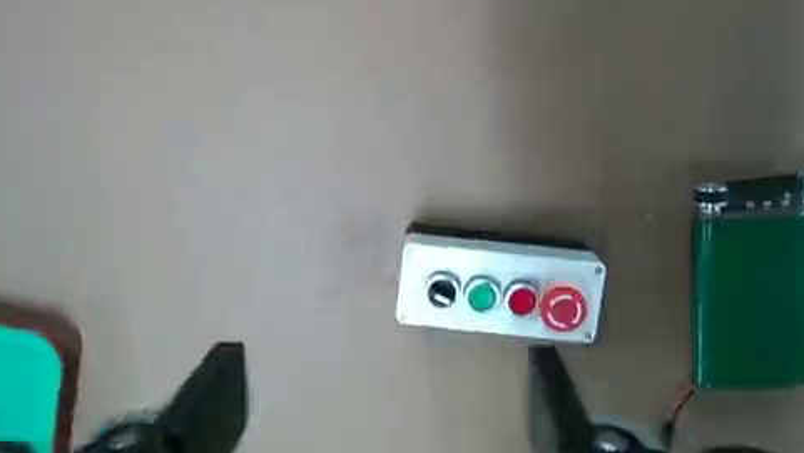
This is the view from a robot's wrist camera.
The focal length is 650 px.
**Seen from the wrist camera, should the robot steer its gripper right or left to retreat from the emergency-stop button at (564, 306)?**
left

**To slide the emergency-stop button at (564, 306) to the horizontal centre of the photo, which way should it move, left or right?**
left

